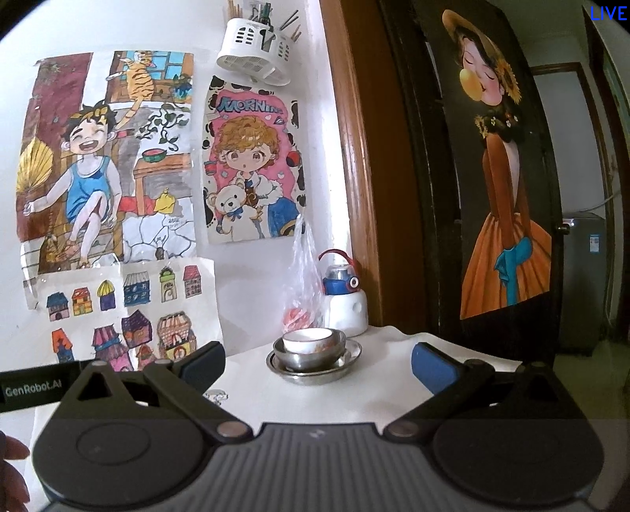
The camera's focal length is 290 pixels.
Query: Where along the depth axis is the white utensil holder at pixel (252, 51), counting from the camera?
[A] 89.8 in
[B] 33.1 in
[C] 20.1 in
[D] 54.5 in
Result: C
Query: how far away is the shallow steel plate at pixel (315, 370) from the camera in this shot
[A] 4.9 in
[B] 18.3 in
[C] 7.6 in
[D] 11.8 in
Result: B
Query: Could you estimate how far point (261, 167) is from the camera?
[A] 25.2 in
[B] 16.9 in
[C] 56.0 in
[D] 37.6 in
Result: A
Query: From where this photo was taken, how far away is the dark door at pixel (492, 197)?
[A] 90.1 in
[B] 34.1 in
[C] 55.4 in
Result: B
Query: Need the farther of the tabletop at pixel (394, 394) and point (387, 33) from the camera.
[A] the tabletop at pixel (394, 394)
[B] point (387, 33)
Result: B
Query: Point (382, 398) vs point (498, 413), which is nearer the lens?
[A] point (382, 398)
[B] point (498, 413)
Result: B
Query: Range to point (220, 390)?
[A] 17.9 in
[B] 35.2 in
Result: A
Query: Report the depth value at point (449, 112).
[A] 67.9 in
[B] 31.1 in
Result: B
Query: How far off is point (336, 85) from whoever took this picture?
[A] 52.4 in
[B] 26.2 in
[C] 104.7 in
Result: B
